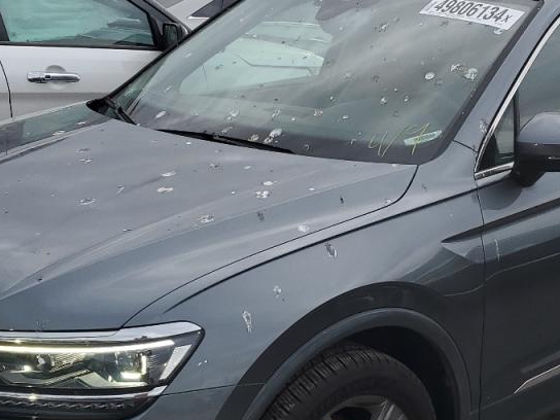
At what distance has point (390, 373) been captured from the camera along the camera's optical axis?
2.66 metres

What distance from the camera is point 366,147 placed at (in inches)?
119

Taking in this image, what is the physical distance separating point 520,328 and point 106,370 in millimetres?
1361

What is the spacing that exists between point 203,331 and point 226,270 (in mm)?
173

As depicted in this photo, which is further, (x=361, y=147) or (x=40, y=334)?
(x=361, y=147)

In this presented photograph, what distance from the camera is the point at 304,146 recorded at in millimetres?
3080

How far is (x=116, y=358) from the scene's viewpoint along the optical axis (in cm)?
226

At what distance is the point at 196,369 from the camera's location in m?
2.27

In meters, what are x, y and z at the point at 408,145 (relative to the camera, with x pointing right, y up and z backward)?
(0.37, 0.18, -2.98)

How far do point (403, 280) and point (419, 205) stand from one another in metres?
0.25

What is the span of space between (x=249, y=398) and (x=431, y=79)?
1.29 meters

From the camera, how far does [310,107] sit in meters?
3.28

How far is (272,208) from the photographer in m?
2.65

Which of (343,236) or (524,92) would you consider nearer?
(343,236)

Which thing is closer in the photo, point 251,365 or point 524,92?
point 251,365

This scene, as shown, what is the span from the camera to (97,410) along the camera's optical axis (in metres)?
2.25

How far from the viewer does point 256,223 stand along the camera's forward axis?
2576 mm

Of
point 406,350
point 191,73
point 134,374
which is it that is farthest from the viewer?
point 191,73

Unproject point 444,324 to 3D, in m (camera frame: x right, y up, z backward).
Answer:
(0.45, -0.31, -2.80)

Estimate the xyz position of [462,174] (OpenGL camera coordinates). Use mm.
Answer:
(518, 100, -2921)

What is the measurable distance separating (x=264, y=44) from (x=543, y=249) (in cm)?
135

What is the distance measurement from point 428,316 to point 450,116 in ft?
2.08

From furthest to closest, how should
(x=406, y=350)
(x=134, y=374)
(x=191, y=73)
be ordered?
(x=191, y=73)
(x=406, y=350)
(x=134, y=374)
